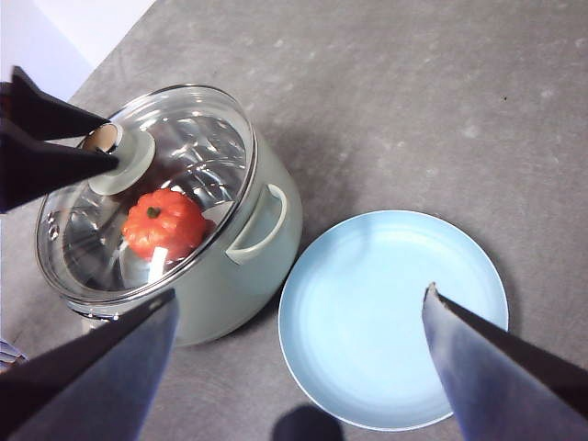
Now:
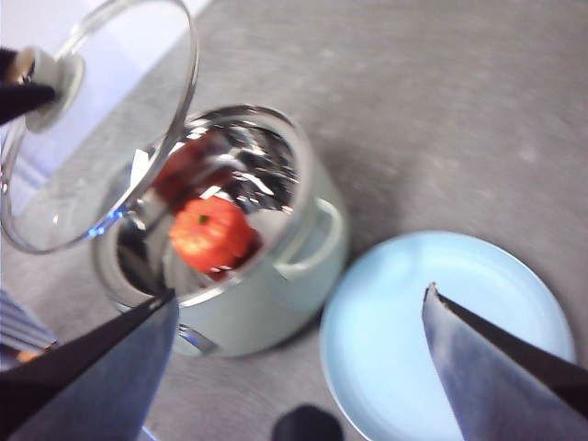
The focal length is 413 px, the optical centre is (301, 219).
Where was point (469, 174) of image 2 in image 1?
[415, 153]
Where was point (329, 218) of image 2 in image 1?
[278, 202]
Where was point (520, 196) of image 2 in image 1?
[463, 171]
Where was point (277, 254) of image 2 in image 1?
[226, 239]
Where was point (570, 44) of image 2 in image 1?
[507, 24]
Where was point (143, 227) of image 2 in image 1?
[96, 227]
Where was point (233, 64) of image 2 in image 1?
[187, 58]
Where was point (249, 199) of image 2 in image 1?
[206, 193]
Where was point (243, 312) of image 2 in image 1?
[197, 299]
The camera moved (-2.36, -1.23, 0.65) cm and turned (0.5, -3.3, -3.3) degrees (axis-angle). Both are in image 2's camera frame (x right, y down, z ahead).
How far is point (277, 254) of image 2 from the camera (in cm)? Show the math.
Match in image 1: (226, 239)
Lens distortion: small
Without the rotation = (226, 239) rotated by (-0.5, 3.3, 3.3) degrees = (249, 239)
Parallax in x = 249 - 277 = -28 px
Pixels from centre = 249 - 301 = -52 px
Depth = (focal length · move right - pixels from centre · move ahead) / parallax = (413 · (-2.36) - (-52) · 0.65) / (-28) = (-974.68 - (-33.8)) / (-28) = -940.88 / (-28) = 33.6 cm
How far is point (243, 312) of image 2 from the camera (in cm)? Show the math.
Match in image 1: (197, 299)
Lens distortion: small
Without the rotation = (197, 299) rotated by (-0.5, 3.3, 3.3) degrees = (217, 296)
Parallax in x = 217 - 243 = -26 px
Pixels from centre = 217 - 301 = -84 px
Depth = (focal length · move right - pixels from centre · move ahead) / parallax = (413 · (-2.36) - (-84) · 0.65) / (-26) = (-974.68 - (-54.6)) / (-26) = -920.08 / (-26) = 35.4 cm
